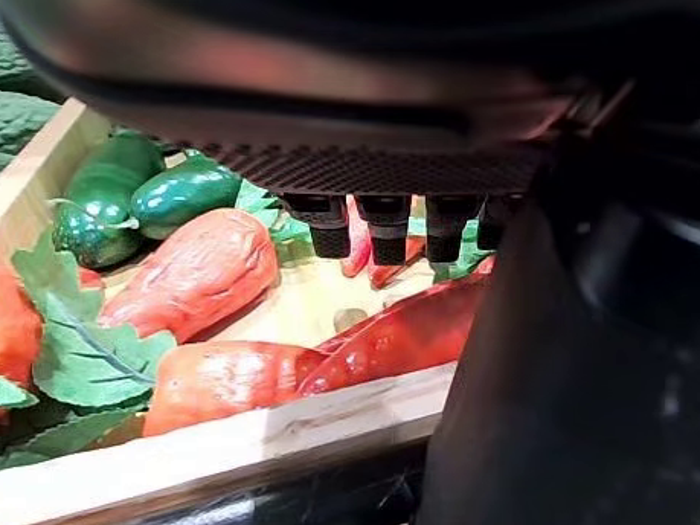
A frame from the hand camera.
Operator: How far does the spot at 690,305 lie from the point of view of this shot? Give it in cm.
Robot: Approximately 4.0 centimetres.
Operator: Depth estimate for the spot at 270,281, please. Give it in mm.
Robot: Approximately 221 millimetres.
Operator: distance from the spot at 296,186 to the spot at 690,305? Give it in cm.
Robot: Approximately 6.4 centimetres.
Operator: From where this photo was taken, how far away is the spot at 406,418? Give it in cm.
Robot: Approximately 10.0 centimetres.
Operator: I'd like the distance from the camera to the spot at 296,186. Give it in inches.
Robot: Approximately 3.4 inches.
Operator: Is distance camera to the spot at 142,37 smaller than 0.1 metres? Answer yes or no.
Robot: Yes.
